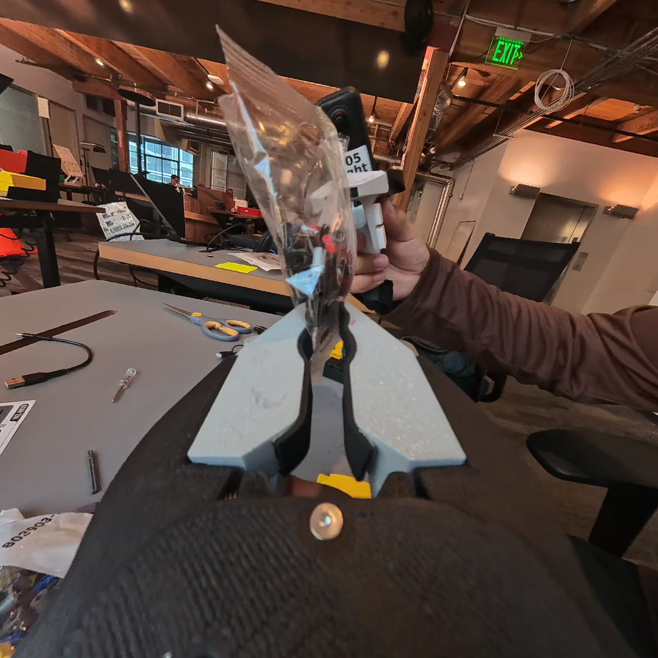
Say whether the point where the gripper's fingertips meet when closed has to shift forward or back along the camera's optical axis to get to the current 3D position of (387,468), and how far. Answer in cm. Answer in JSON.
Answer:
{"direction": "back", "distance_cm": 8.5}

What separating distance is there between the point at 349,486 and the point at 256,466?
0.202m

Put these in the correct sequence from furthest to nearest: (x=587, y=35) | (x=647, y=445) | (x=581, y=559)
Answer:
(x=587, y=35)
(x=647, y=445)
(x=581, y=559)

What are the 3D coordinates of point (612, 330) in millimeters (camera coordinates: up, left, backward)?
(-2, -354, -344)

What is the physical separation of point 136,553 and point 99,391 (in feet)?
1.122

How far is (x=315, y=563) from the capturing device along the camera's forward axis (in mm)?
45

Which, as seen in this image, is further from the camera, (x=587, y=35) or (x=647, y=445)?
(x=587, y=35)

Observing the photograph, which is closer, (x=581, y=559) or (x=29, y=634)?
(x=29, y=634)

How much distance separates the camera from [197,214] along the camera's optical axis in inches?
34.77

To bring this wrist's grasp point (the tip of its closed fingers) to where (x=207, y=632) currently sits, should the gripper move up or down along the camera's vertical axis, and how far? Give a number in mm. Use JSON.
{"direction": "down", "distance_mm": 57}

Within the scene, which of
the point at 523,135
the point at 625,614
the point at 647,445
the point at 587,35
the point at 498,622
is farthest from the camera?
the point at 523,135

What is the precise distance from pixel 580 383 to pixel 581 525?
1.207m

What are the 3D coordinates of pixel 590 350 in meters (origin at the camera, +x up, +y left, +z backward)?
(-0.027, -0.330, -0.348)

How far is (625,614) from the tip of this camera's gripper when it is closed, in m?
0.431

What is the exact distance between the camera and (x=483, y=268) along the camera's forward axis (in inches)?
50.22

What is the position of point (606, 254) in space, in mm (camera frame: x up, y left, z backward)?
(1307, -4882, -4864)

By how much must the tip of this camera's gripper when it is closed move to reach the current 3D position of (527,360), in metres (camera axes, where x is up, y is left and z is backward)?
(-0.056, -0.257, -0.206)

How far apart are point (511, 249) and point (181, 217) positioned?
4.154 ft

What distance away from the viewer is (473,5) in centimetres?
288.3

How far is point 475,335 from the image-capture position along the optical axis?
0.348m

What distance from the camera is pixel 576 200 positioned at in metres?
4.837

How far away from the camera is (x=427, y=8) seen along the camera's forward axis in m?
2.687

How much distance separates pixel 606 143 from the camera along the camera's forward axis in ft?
14.874

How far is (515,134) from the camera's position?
481.6 cm

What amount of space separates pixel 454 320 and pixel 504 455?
0.977 feet

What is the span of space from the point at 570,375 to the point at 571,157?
6360mm

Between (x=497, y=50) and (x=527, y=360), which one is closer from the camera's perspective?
(x=527, y=360)
